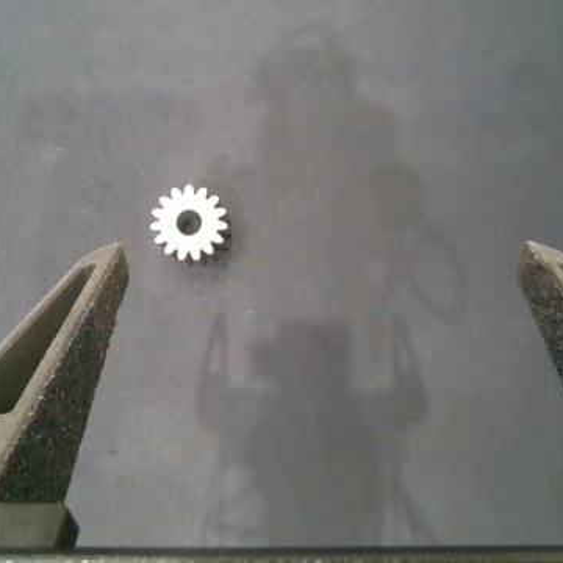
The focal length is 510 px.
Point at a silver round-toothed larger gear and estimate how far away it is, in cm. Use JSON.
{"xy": [191, 225], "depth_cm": 29.5}
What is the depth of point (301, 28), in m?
0.313
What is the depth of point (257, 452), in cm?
29.6
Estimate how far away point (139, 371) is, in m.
0.300
